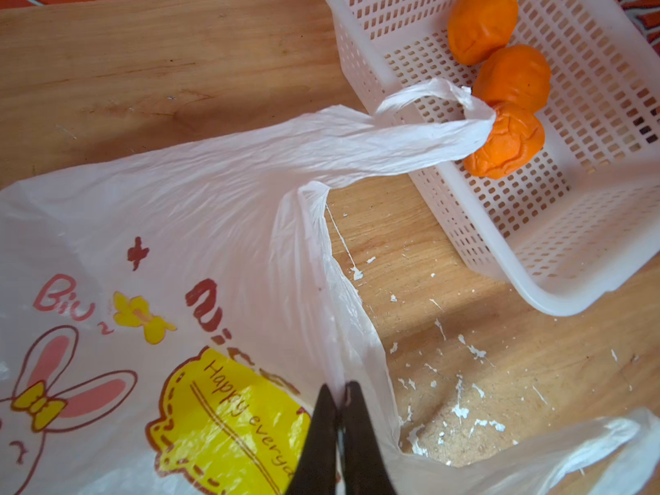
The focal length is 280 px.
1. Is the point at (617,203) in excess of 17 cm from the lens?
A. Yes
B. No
A. Yes
